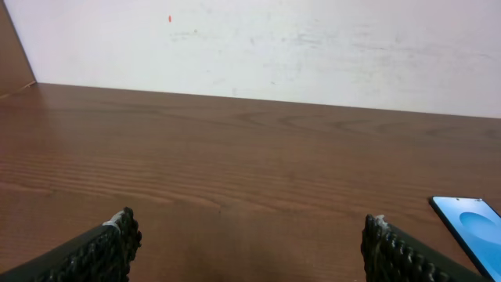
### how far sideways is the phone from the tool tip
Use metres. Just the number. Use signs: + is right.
0.276

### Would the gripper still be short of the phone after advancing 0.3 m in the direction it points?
Nope

